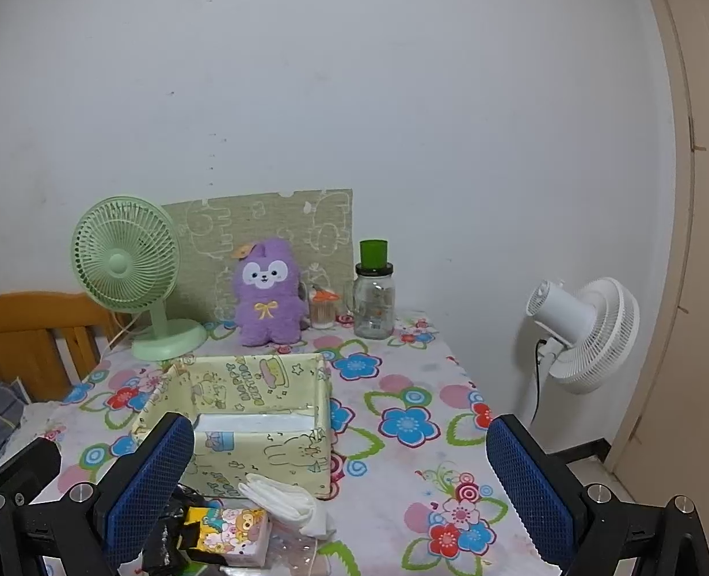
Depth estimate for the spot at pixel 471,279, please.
82.5 cm
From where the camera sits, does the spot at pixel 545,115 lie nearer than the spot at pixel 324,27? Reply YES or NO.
NO
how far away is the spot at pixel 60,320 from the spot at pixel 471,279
106.7 cm
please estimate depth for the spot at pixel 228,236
73.7 cm
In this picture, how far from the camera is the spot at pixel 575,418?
103.5 cm
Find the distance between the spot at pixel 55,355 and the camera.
73.6 cm
